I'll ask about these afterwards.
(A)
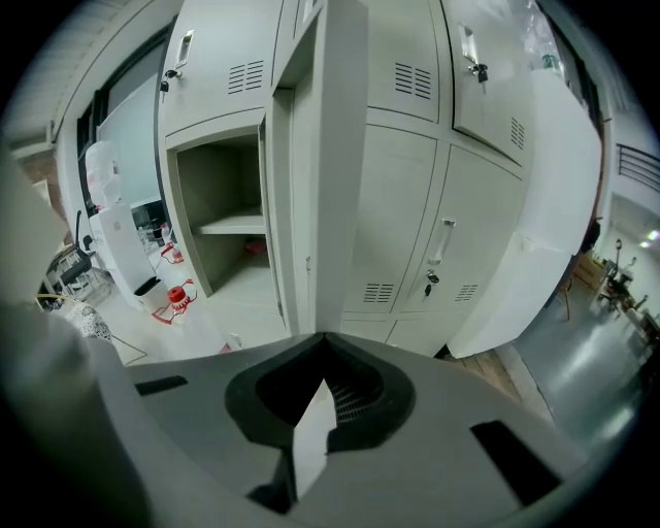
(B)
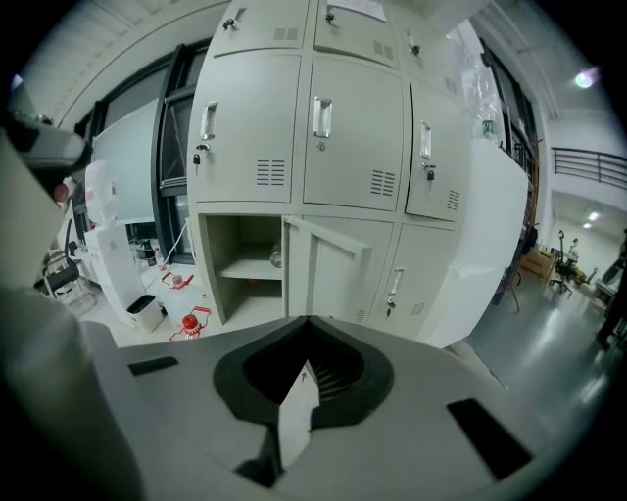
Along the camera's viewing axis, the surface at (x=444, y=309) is 49.9 centimetres out.
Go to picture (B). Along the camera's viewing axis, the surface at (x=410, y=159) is 33.5 centimetres out.
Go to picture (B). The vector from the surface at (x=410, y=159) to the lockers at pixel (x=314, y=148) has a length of 27.2 centimetres.
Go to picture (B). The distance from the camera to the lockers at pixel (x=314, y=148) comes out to 31.8 centimetres.
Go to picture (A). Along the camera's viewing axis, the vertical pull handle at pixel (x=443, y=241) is 29.8 centimetres out.
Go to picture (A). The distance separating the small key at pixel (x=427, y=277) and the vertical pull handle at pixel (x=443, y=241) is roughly 9.8 centimetres.
